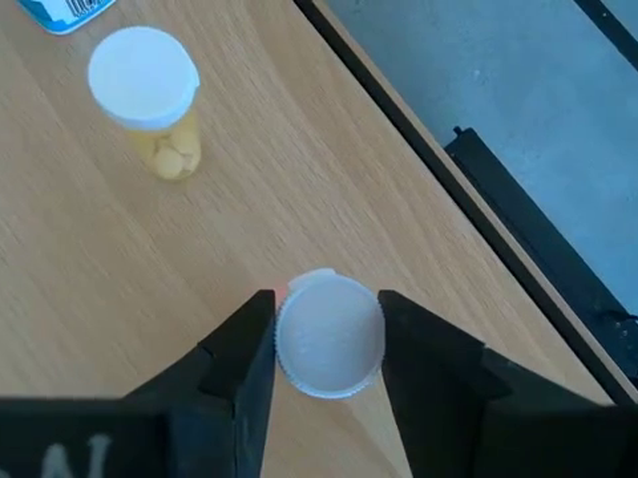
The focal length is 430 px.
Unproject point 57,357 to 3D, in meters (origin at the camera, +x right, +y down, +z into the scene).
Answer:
(-0.092, 0.042, 0.142)

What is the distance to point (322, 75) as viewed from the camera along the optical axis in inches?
6.93

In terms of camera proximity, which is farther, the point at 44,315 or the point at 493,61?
the point at 493,61

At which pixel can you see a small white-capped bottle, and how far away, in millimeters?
(326, 337), 97 millimeters

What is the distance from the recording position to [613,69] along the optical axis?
118.5cm

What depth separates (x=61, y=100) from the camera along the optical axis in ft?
0.502

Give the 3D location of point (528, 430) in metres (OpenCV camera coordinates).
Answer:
(0.024, 0.022, 0.051)

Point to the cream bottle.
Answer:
(150, 98)

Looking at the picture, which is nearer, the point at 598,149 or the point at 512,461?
the point at 512,461

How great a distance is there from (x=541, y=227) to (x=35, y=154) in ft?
1.863

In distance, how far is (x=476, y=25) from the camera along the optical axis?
44.36 inches

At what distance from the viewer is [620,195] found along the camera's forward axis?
1114mm

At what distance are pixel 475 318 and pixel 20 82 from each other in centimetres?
19.7

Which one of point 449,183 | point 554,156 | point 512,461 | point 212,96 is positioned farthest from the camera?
point 554,156

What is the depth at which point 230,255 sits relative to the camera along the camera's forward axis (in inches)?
6.23

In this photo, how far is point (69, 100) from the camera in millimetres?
154

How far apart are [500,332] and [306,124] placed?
113 millimetres

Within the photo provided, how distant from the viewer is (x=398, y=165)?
0.177 m

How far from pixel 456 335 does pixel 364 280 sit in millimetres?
88
